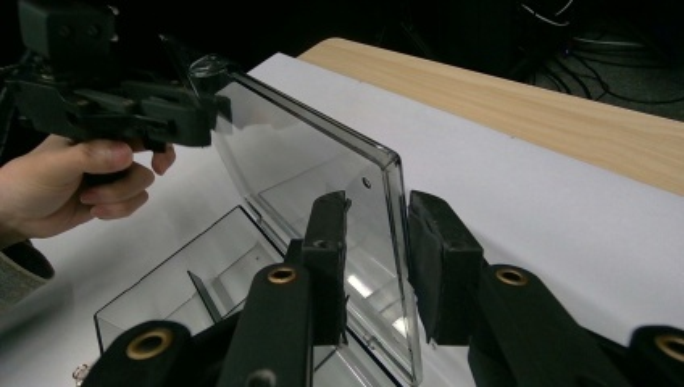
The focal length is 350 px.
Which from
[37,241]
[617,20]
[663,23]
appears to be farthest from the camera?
[617,20]

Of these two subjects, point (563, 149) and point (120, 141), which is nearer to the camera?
point (120, 141)

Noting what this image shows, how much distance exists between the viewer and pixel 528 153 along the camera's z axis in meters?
0.280

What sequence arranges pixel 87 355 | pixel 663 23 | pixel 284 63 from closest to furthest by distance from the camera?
pixel 87 355 < pixel 284 63 < pixel 663 23

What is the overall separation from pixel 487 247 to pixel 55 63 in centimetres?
30.4

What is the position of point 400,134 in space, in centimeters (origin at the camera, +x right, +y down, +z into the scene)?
(5.8, -5.7, 34.0)

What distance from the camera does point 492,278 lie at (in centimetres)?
6.8

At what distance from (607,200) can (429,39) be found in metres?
1.324

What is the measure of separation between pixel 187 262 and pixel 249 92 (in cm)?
15.7

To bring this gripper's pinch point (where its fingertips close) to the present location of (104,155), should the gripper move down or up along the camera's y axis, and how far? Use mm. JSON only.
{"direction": "up", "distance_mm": 30}

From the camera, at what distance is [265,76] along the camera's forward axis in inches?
20.44

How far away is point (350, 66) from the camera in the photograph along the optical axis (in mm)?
504

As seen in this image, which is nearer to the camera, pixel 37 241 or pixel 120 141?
pixel 120 141

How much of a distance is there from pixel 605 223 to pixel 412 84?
0.881 ft

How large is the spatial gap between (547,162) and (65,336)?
41.9 cm

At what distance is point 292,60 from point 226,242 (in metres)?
0.347

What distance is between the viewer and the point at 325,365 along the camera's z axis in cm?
21.5

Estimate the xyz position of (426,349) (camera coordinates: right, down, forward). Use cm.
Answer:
(5.0, 9.1, 20.4)

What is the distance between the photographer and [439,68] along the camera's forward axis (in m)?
0.436

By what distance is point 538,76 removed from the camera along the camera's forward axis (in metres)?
1.438

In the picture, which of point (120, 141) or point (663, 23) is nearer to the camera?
point (120, 141)

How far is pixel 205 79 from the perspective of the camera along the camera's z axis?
18.9 centimetres

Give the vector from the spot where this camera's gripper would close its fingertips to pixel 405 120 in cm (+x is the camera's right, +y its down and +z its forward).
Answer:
(5.6, -8.0, 24.1)

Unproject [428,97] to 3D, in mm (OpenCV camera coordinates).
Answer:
(100, -110, 403)

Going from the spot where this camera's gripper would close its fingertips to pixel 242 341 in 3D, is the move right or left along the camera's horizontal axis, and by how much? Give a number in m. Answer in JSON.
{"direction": "left", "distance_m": 0.024}

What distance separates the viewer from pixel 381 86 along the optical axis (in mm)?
445

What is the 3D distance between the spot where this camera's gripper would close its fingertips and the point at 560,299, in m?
0.158
